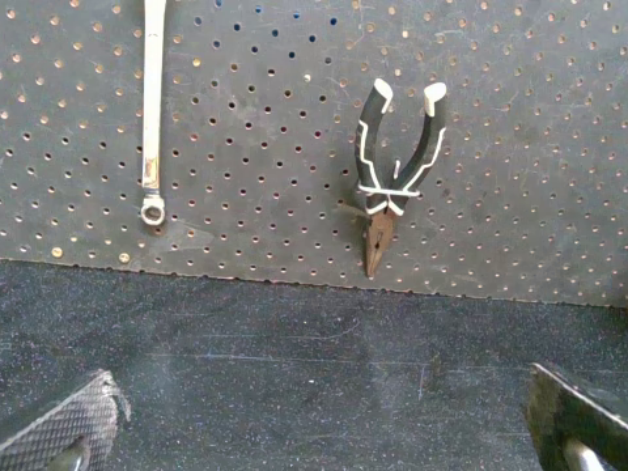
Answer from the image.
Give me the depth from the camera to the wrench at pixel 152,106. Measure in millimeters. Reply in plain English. 305 millimeters.
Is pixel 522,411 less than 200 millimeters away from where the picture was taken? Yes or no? No.
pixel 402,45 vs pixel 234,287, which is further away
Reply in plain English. Pixel 234,287 is farther.
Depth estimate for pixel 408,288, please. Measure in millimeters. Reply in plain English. Pixel 408,288 sits about 393 millimeters away.
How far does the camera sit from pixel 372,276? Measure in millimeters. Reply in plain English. The depth is 384 millimeters.
